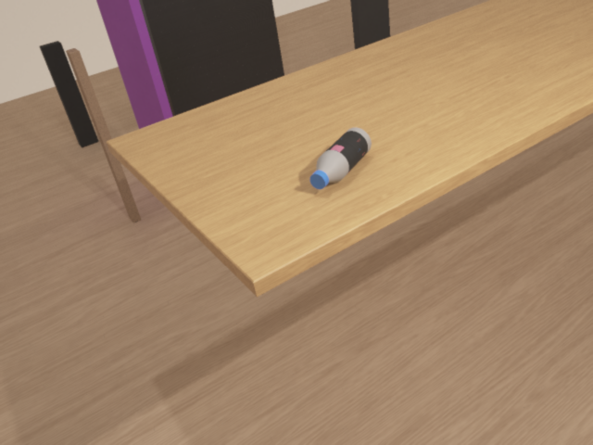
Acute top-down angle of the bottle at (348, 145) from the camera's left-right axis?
59°
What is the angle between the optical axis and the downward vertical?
57°
